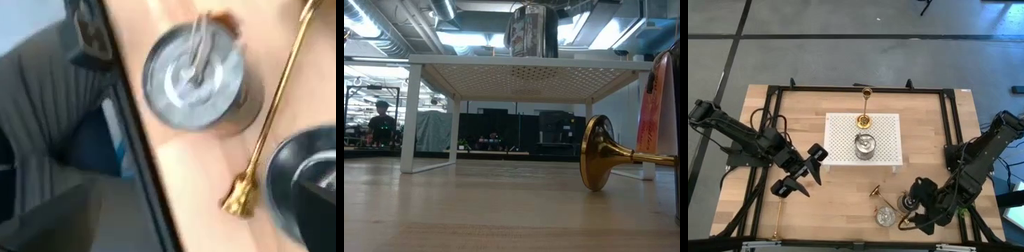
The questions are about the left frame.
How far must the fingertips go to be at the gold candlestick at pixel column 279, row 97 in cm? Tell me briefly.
roughly 16.3 centimetres
